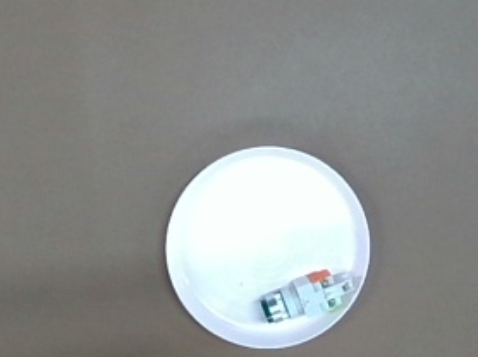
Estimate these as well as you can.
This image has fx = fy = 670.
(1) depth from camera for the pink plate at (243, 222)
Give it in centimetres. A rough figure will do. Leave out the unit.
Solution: 62
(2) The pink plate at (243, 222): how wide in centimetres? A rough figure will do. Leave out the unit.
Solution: 19
